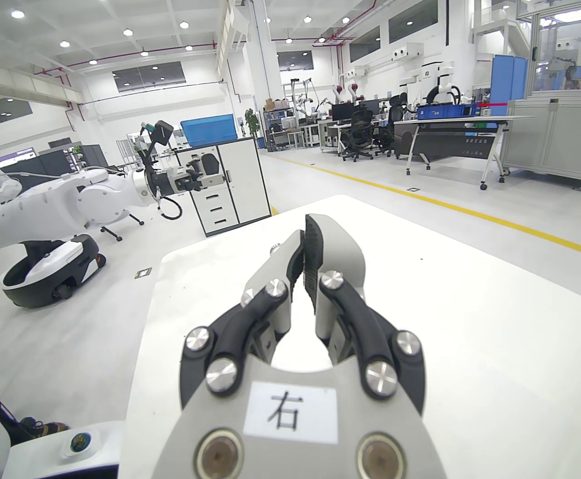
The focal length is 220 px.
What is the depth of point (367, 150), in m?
5.21
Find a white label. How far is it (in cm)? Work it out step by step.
Pixel: (281, 411)
Edge pixels: (247, 408), (337, 417)
Size in pixels = sqrt((337 - 247)^2 + (417 - 408)^2) = 90 px
True size: about 2.2 cm
Distance = focal length * true size / size in pixels = 220 * 2.2 / 90 = 5.4 cm
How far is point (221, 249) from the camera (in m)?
0.57
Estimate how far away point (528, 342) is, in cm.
22.8
